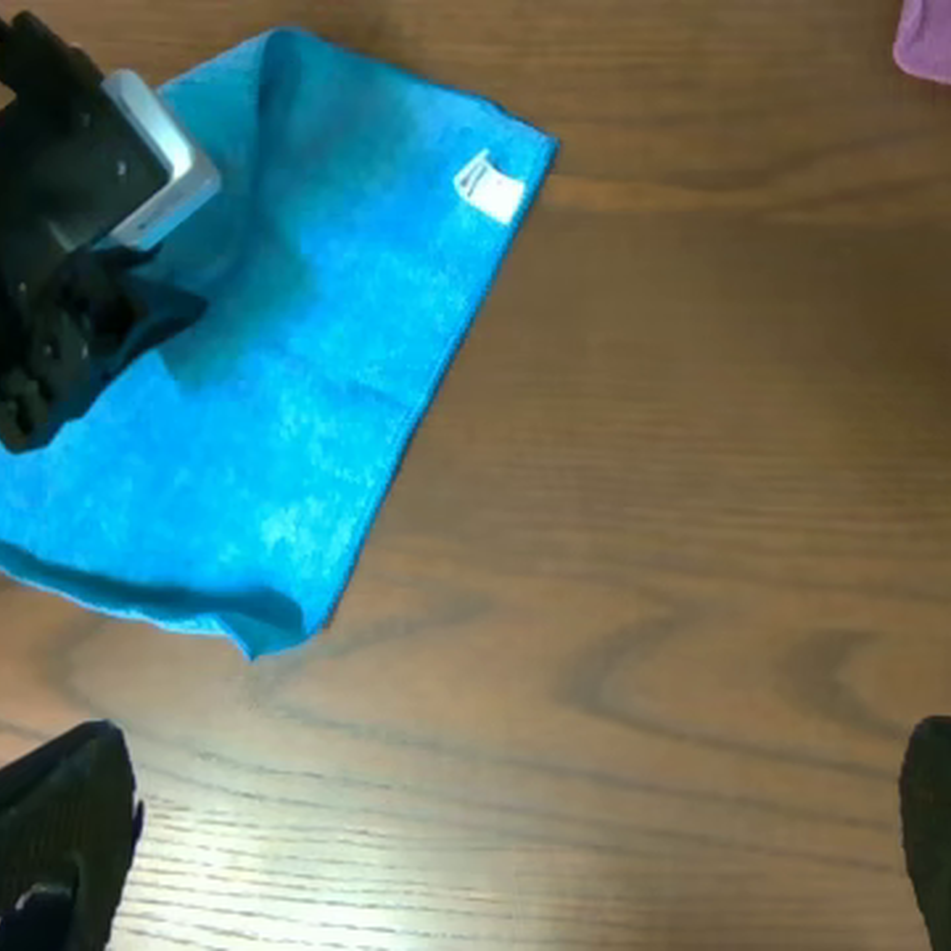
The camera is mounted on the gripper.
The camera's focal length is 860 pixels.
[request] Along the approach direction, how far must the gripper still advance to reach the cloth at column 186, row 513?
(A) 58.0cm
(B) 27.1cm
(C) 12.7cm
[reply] (B)
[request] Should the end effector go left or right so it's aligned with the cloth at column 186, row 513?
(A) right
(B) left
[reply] (B)
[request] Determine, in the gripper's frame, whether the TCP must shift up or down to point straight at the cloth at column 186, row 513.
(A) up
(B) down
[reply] (B)
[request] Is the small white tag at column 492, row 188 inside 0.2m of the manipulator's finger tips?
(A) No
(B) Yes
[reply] (A)
